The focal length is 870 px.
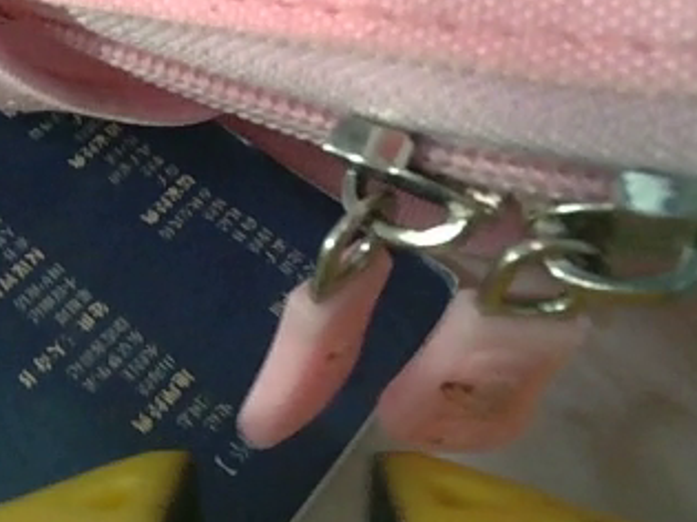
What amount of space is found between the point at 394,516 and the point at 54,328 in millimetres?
68

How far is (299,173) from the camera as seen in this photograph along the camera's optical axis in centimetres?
14.7

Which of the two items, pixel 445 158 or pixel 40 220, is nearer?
pixel 445 158

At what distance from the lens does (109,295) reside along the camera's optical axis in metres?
0.133

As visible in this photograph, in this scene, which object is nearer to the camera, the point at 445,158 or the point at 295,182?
the point at 445,158

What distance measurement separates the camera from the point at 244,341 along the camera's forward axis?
5.17 inches

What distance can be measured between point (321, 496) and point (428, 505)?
54 millimetres

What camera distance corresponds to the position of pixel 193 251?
0.135 m

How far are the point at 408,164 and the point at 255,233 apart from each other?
6.2cm

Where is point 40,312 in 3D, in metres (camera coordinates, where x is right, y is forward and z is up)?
(-0.047, 0.131, -0.008)

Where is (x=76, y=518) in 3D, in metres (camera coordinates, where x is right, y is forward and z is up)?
(-0.024, 0.076, -0.022)

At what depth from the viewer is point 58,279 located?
0.133 m

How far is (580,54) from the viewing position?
0.064 m

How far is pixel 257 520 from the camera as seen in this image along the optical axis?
0.411 feet

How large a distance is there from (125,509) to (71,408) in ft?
0.175

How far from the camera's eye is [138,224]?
0.448 feet

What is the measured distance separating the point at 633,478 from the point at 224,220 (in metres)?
0.077

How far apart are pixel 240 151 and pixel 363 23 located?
3.02 inches

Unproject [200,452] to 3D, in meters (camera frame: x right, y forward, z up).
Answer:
(-0.021, 0.127, -0.027)

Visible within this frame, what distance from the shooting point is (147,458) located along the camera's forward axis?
0.292ft
